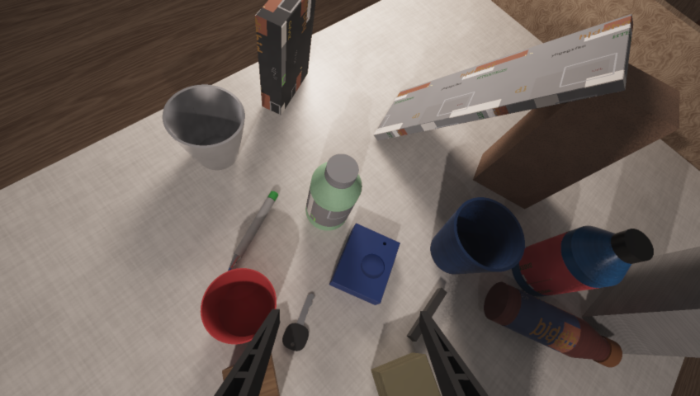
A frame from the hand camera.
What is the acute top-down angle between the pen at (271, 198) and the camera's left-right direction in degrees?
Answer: 67
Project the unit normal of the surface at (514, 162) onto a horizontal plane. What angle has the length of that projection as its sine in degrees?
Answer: 90
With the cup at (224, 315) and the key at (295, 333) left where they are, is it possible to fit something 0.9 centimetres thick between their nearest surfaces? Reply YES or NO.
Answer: YES
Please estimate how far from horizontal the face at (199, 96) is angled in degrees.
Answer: 80
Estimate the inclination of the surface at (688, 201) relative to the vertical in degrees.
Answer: 90
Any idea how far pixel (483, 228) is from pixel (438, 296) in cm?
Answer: 9.5
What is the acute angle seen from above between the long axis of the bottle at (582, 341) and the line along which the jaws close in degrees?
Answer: 22
